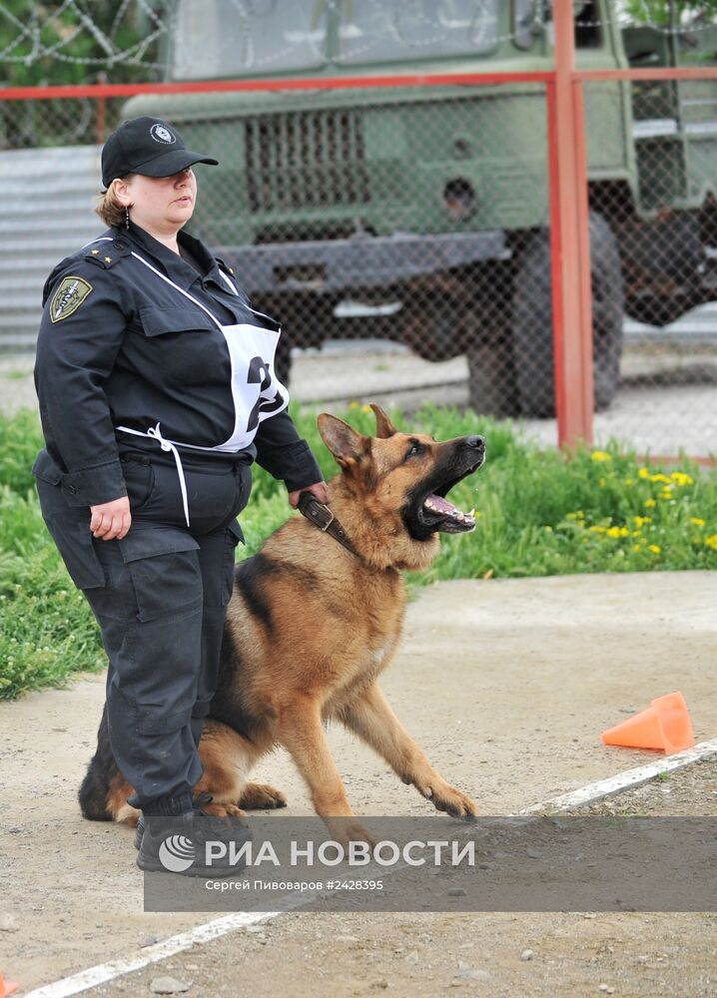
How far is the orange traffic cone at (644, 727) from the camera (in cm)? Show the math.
Endpoints: (602, 742), (690, 715)
Physical size: about 29.5 cm
Size in the image = sqrt((690 - 602)^2 + (742 - 715)^2) = 92 px
Focal length: about 2920 px
Distance from the camera = focal length * physical size / size in the image = 2920 * 29.5 / 92 = 936.3 cm
